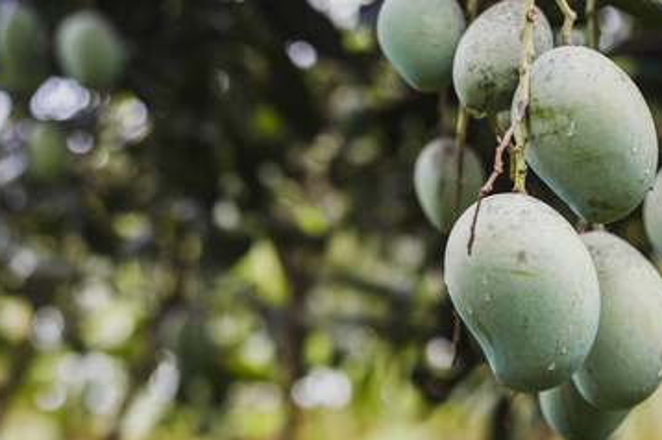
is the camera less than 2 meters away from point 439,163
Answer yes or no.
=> yes
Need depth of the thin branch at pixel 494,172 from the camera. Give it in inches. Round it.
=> 23 inches
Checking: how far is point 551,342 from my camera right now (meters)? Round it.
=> 0.59 meters
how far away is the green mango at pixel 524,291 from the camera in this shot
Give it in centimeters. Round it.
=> 59 centimeters
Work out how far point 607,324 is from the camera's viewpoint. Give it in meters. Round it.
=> 0.65 meters
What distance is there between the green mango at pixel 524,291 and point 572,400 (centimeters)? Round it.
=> 12 centimeters
